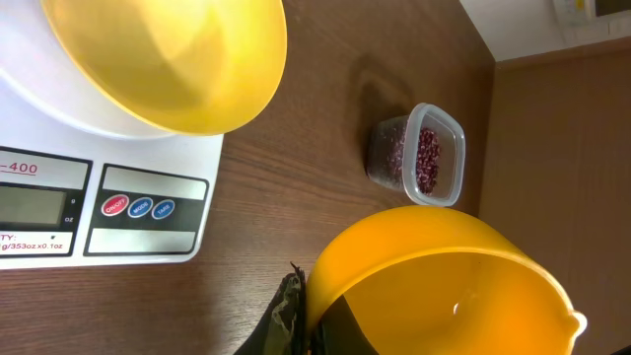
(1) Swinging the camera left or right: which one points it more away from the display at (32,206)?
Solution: right
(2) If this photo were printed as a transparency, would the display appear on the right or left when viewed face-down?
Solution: right
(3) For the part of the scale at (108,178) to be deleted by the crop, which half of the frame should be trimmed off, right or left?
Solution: left
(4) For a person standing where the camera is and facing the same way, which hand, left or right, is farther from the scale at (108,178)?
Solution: right
